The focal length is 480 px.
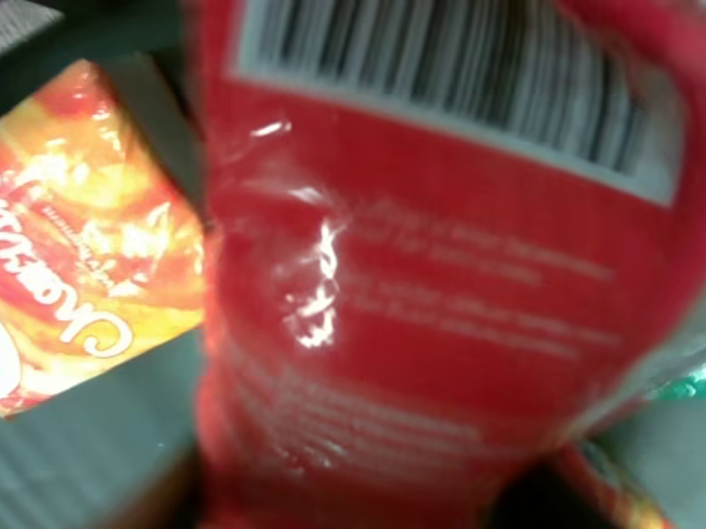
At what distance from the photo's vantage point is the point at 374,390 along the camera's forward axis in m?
0.064

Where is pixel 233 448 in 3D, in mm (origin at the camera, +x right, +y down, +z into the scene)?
(-17, 27, 70)

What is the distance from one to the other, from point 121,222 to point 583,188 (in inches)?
3.17

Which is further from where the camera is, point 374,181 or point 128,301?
point 128,301

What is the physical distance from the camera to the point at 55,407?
0.148 metres

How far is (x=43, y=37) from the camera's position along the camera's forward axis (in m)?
0.088

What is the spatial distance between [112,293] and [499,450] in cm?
7.9

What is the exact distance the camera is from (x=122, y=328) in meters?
0.101

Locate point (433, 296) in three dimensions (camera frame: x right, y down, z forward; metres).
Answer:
(0.011, 0.004, 0.063)

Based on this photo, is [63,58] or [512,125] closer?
[512,125]

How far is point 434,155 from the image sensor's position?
0.063 m

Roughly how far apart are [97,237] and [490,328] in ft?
0.246

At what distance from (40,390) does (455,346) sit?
0.099 m

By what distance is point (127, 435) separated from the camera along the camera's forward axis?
14.9 cm

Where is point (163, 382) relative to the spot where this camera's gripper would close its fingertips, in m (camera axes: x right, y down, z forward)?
(-0.056, 0.000, 0.044)

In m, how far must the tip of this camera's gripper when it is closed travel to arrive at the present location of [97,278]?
0.061

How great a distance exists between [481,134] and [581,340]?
33 mm

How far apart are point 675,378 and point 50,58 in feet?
0.471

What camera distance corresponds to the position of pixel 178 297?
9.8cm

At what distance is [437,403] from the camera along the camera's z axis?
0.213 feet

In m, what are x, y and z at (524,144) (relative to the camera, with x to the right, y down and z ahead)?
(0.023, -0.016, 0.064)

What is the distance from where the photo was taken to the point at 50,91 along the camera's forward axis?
0.274 feet

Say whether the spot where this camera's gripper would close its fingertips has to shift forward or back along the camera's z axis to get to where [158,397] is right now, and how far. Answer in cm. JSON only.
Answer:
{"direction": "forward", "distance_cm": 4.7}

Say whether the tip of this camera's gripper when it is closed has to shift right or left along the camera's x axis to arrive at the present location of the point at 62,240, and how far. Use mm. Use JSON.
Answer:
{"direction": "left", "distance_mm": 57}
